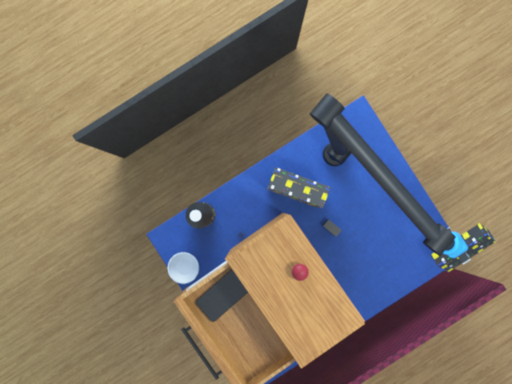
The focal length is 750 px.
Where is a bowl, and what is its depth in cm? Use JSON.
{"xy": [183, 267], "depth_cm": 231.7}
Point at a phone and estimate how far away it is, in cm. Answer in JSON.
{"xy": [222, 296], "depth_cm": 202.2}
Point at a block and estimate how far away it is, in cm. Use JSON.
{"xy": [331, 227], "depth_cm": 228.5}
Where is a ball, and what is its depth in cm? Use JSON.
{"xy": [300, 272], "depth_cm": 185.4}
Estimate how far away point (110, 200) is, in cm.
301.5
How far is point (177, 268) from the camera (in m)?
2.32
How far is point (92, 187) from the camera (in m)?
3.02
